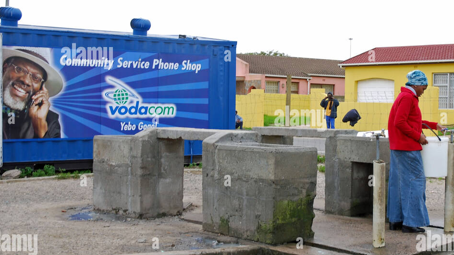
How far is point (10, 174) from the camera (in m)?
11.60
